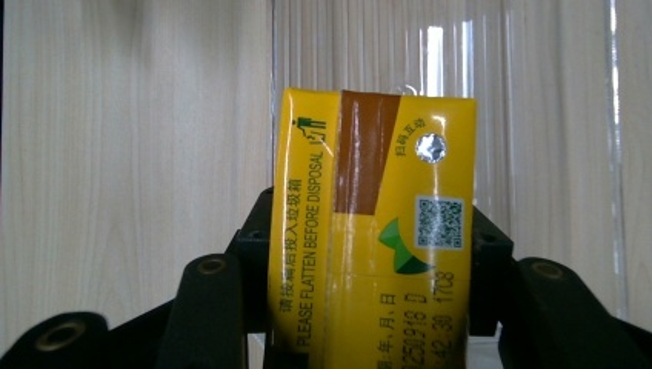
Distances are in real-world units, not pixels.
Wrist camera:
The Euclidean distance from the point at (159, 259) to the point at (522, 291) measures 8.1 inches.
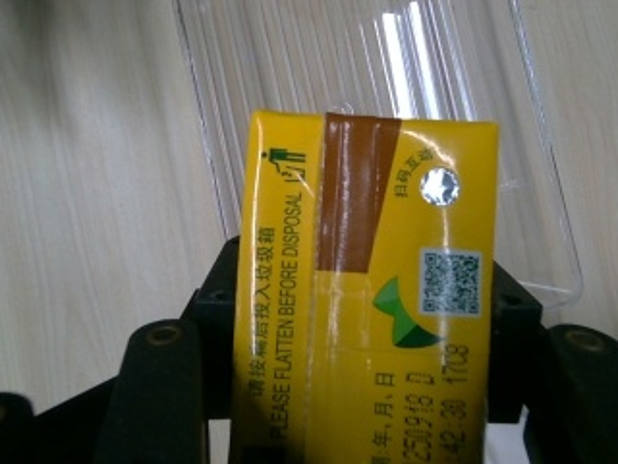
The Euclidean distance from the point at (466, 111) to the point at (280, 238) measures 9.3 inches.
